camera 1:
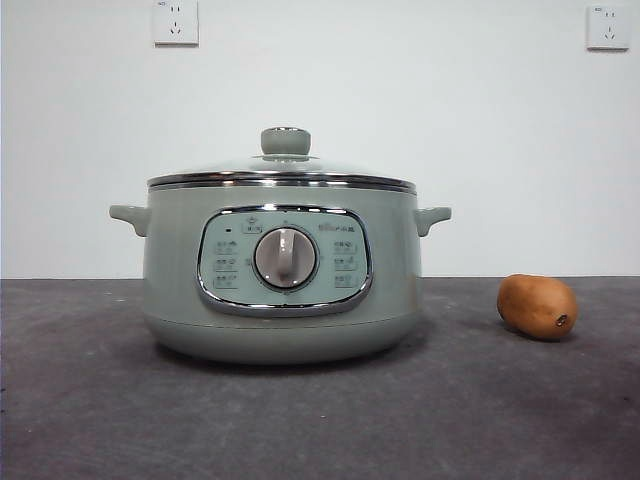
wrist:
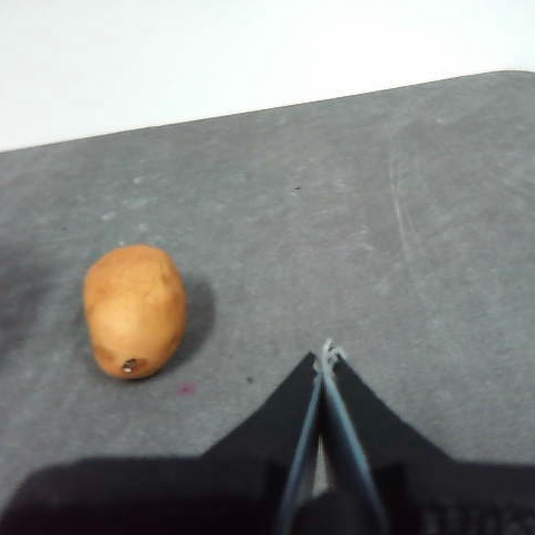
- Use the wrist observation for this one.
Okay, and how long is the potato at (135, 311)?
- roughly 84 mm
